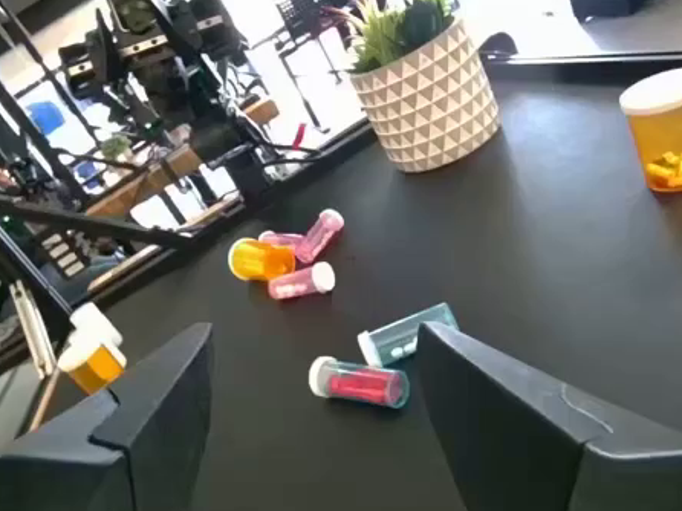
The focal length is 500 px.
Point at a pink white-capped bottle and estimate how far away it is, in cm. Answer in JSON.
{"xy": [329, 224], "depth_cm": 54.1}
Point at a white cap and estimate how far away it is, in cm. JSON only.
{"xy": [678, 86], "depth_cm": 30.3}
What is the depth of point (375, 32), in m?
0.508
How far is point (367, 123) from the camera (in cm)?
76.2
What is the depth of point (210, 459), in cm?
35.5
